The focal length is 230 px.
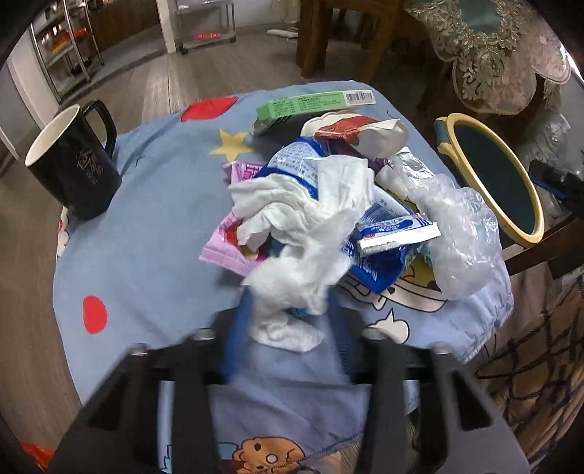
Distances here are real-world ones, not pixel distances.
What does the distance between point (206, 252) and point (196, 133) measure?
0.17 m

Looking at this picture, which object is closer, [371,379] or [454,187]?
[371,379]

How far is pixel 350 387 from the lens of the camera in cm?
13.8

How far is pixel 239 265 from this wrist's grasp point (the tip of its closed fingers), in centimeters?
4.4

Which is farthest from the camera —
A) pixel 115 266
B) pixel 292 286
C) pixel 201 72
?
pixel 201 72

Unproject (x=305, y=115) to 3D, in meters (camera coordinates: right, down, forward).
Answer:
(0.016, -0.121, 0.196)

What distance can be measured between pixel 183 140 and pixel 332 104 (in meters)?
0.17

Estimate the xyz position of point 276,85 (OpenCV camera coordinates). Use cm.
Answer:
(-4.9, -57.0, 69.6)

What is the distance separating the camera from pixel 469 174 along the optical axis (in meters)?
0.21

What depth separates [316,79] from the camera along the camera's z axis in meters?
0.73

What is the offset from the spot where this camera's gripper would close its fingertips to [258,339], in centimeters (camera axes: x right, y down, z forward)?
(-2.2, 3.9, 2.1)

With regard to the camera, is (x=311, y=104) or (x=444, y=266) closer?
(x=444, y=266)

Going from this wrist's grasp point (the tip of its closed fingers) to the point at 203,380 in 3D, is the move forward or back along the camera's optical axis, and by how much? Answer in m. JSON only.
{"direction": "back", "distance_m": 0.074}

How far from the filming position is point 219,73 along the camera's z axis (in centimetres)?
74.6

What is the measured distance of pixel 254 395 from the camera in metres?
0.13

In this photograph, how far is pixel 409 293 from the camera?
0.18 m

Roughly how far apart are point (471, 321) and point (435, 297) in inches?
2.24

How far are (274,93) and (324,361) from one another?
1.101 feet

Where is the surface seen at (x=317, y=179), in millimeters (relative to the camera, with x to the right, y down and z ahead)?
(18, -39, 143)

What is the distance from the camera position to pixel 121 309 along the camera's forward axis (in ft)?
0.49

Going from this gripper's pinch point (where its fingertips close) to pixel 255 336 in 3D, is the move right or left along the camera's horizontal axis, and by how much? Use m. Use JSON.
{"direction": "left", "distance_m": 0.024}

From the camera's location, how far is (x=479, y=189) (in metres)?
0.20

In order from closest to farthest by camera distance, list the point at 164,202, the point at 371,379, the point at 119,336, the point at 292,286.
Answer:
1. the point at 371,379
2. the point at 292,286
3. the point at 119,336
4. the point at 164,202

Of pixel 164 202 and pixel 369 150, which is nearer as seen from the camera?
pixel 369 150

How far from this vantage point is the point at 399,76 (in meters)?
0.85

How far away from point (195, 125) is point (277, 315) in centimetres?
23.9

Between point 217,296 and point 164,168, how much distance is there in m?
0.15
